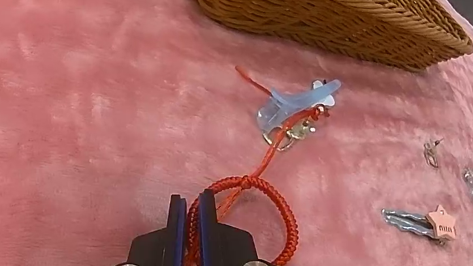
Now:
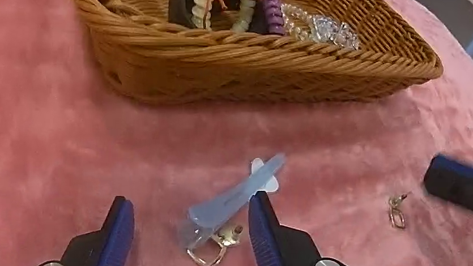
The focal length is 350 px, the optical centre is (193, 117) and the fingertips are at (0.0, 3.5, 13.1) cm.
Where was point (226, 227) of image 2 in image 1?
[296, 120]
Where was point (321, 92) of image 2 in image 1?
[369, 50]
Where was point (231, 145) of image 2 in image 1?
[299, 70]
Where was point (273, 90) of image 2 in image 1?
[331, 38]
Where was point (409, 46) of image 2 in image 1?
[445, 29]
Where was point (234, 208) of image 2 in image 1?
[302, 107]
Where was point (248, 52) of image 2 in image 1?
out of view
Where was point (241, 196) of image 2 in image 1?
[307, 100]
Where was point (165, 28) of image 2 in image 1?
out of view
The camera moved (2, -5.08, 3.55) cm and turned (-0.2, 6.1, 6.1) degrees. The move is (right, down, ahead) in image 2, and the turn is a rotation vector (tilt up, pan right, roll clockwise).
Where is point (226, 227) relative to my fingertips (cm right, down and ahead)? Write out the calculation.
Match in image 1: (296, 120)
Lens distortion: small
Without the rotation = (296, 120) rotated by (0.2, -6.1, -6.1) degrees = (256, 110)
Shift in y = 110 - 227 = -117 px
Pixels from centre = 110 - 117 = -7 px
Depth = (focal length * move down - pixels from centre * move ahead) / shift = (350 * (-5.08) - (-7) * 3.55) / (-117) = (-1778 - (-24.85)) / (-117) = -1753.15 / (-117) = 15.0 cm
Right of the camera ~ 1.5 cm
Down from the camera ~ 4.9 cm
From the fingertips = (right, down, depth) - fingertips = (1.5, 4.9, 15.0) - (0.0, 3.5, 13.1) = (1.5, 1.4, 1.9) cm
Would the fingertips close on that exact spot? no
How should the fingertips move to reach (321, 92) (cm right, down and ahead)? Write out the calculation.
Match in image 1: (369, 50)
Lens distortion: too large to triangulate
Estimated depth ~ 22.3 cm
Right of the camera ~ 8.6 cm
Down from the camera ~ -1.7 cm
From the fingertips = (right, down, depth) - fingertips = (8.6, -1.7, 22.3) - (0.0, 3.5, 13.1) = (8.6, -5.2, 9.2) cm
Would the fingertips close on that exact spot? no
